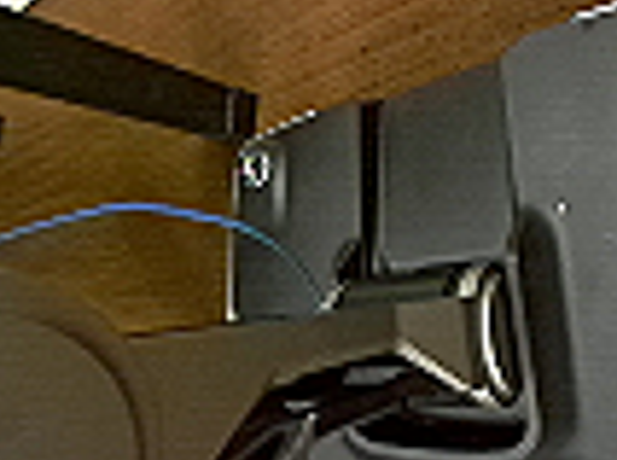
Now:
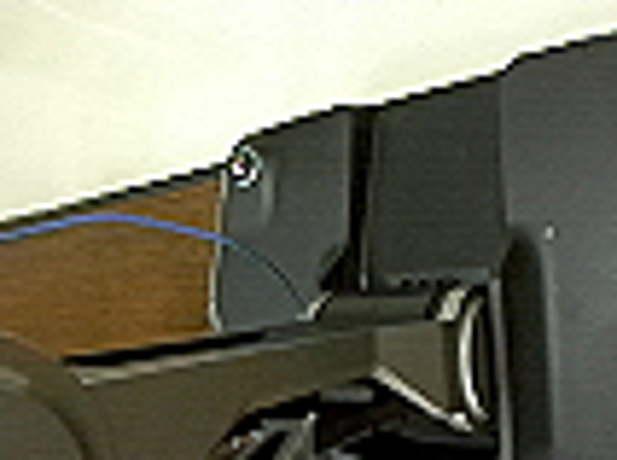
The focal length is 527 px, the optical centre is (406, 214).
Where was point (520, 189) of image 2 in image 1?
[530, 168]
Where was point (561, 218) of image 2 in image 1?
[573, 194]
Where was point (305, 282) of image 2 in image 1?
[322, 274]
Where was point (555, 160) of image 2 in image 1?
[563, 136]
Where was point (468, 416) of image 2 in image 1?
[492, 392]
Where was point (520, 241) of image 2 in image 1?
[533, 219]
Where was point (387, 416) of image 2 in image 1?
[412, 392]
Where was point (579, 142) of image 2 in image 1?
[585, 117]
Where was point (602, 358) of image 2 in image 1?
out of view
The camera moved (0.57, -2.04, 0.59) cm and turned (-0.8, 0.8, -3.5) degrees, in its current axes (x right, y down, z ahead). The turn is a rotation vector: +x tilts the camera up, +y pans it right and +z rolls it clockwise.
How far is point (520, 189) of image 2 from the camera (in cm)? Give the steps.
In image 1: (530, 168)
Lens distortion: small
Without the rotation = (530, 168) rotated by (0.8, -0.8, 3.5) degrees = (525, 168)
Parallax in y = 168 - 189 = -21 px
Pixels from centre = 168 - 214 = -46 px
Depth = (focal length × move down - pixels from centre × move ahead) / parallax = (527 × (-2.04) - (-46) × 0.59) / (-21) = (-1075.08 - (-27.14)) / (-21) = -1047.94 / (-21) = 49.9 cm
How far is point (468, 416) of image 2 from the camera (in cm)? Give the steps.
In image 1: (492, 392)
Lens distortion: small
Without the rotation = (492, 392) rotated by (0.8, -0.8, 3.5) degrees = (473, 388)
Parallax in y = 388 - 416 = -28 px
Pixels from centre = 388 - 214 = 174 px
Depth = (focal length × move down - pixels from centre × move ahead) / parallax = (527 × (-2.04) - 174 × 0.59) / (-28) = (-1075.08 - 102.66) / (-28) = -1177.74 / (-28) = 42.1 cm
